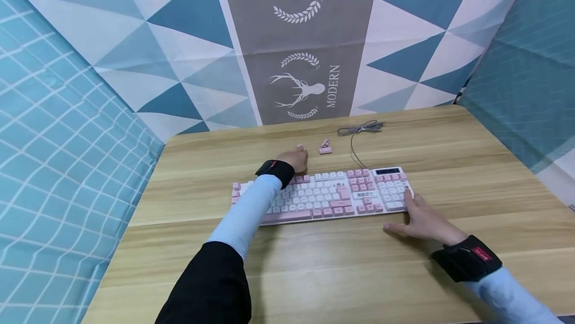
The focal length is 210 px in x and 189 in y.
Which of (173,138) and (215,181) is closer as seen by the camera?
(215,181)

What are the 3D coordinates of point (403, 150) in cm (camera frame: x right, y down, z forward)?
(30.4, -3.4, 57.3)

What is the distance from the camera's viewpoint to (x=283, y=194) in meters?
0.503

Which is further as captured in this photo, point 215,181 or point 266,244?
point 215,181

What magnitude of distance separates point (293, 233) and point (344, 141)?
1.109 ft

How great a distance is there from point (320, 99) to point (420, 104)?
13.59 inches

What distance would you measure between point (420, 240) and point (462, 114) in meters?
0.492

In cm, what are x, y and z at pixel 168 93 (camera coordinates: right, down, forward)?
(-35.5, -21.7, 59.9)

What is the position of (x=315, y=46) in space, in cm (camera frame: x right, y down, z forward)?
(5.6, -30.8, 50.4)

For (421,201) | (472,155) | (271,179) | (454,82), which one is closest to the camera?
(271,179)

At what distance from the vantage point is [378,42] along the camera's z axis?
0.503 m

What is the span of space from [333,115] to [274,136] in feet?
0.695

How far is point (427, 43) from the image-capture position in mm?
508

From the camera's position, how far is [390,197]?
47.5 centimetres

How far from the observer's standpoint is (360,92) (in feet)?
2.068

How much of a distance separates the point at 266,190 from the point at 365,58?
1.487ft

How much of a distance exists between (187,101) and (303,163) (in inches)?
16.32

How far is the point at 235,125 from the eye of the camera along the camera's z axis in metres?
0.727

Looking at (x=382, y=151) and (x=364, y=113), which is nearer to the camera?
(x=382, y=151)

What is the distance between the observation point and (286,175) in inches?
16.93

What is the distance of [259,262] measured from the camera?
43.0 cm

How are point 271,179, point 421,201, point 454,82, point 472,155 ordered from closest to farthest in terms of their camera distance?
point 271,179 → point 421,201 → point 472,155 → point 454,82

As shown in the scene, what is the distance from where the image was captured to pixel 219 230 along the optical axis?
0.312 m
